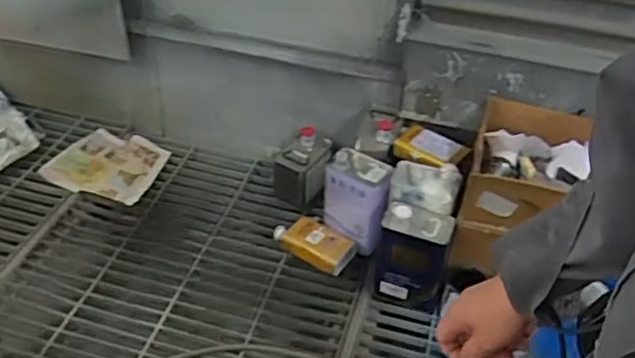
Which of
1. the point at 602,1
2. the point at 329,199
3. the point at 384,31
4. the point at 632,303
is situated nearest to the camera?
the point at 632,303

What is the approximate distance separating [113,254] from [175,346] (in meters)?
0.332

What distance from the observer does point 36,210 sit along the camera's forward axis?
1832mm

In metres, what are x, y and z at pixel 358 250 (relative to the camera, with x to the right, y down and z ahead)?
(0.109, 0.190, 1.731)

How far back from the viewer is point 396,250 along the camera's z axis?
5.321 ft

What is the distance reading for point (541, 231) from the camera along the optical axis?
549mm

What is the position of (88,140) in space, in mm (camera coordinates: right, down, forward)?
(-706, -117, 1991)

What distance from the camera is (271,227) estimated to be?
181.2 cm

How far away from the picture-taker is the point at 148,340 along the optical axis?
155.6 cm

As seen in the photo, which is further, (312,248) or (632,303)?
(312,248)

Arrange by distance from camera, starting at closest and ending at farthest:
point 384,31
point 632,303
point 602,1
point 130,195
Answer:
point 632,303, point 602,1, point 384,31, point 130,195

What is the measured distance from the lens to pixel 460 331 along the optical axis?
65.2 centimetres

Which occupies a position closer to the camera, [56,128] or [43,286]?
[43,286]

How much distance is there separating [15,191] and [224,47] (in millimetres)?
756

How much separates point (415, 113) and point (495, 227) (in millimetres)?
371

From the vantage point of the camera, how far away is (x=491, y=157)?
5.136ft

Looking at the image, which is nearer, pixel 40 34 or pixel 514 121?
pixel 514 121

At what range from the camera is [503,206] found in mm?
1434

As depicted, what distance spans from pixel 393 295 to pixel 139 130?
990 millimetres

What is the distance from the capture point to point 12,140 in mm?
1933

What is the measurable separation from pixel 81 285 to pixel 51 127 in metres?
0.606

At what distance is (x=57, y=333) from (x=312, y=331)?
0.612m

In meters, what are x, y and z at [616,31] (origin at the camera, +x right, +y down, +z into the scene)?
(0.618, -0.305, 1.337)
